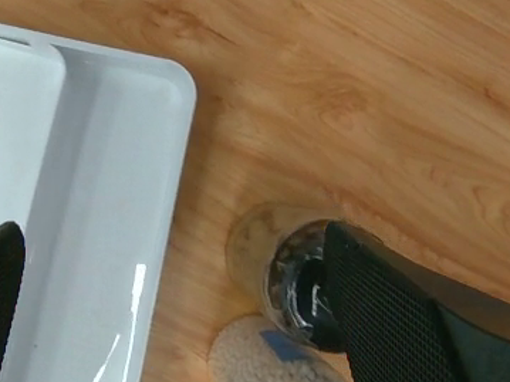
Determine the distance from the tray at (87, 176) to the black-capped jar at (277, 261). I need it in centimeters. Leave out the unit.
13.4

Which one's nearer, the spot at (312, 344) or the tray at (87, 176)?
spot at (312, 344)

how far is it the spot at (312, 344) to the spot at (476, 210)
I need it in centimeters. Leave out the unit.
19.4

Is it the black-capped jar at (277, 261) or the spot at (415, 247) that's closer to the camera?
black-capped jar at (277, 261)

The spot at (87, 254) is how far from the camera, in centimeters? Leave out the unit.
32.5

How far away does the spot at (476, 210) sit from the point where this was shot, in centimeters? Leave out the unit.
39.1

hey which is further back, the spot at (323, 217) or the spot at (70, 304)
spot at (70, 304)

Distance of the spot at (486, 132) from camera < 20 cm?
No

